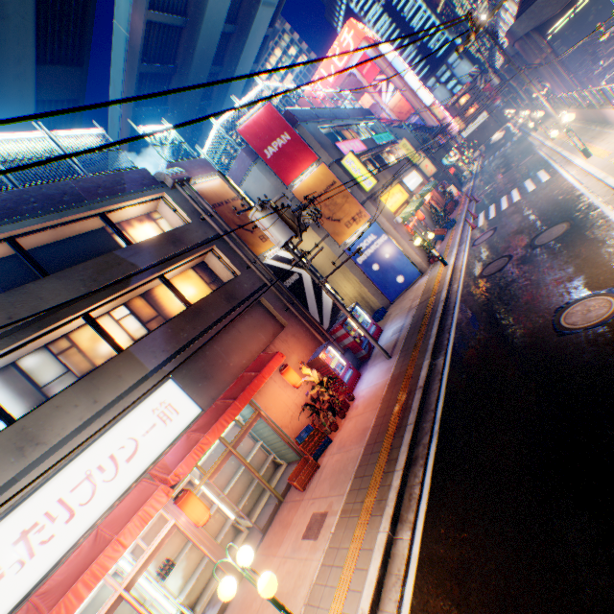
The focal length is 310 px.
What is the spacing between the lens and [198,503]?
301 inches

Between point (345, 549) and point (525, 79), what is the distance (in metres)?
29.6

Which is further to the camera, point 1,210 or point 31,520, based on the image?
point 1,210

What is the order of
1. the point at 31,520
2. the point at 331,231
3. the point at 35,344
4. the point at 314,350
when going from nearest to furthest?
the point at 31,520
the point at 35,344
the point at 314,350
the point at 331,231

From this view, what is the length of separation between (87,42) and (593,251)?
29.7 meters

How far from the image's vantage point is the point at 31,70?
697 inches

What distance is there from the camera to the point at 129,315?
1064 centimetres

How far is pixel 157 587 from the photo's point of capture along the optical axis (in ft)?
27.6

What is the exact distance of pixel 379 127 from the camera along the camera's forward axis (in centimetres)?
3003

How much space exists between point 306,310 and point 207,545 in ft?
29.3

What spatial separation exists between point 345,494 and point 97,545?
18.2 ft

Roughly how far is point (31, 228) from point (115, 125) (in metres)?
24.5

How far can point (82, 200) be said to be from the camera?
10609mm

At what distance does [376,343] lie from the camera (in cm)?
1239

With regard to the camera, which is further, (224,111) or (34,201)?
(34,201)

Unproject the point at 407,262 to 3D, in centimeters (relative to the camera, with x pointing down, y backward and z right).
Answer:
(-272, -1873, 612)

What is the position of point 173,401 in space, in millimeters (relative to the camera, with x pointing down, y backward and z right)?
(2881, -9359, -4080)

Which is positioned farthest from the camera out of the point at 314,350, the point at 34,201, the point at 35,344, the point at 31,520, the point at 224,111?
the point at 314,350

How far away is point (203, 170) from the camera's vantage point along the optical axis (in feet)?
49.9

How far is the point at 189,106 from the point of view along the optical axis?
27.5m

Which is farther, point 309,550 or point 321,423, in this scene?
point 321,423

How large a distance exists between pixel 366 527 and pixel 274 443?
5.74 m

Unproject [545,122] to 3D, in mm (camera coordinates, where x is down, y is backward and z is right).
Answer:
(-18310, -30438, 23637)
